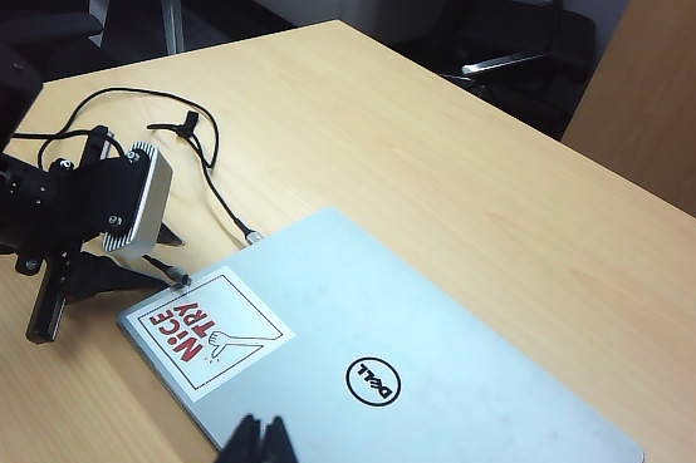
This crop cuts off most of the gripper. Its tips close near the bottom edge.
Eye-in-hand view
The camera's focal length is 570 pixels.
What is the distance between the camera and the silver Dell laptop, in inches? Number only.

15.6

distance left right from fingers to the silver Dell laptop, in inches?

right: 2.9

